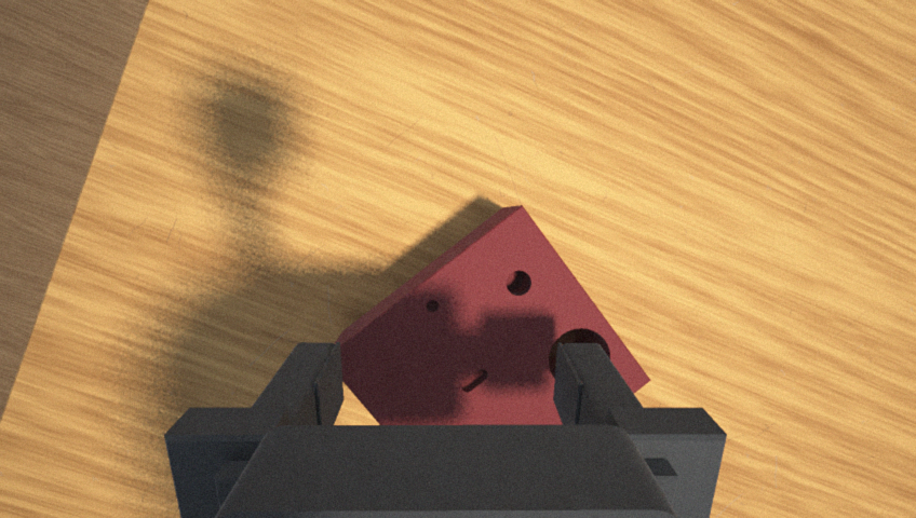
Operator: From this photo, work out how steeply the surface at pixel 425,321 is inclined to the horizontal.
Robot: 0°
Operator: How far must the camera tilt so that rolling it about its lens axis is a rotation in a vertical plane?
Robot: 83°
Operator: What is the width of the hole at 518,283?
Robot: 1 cm
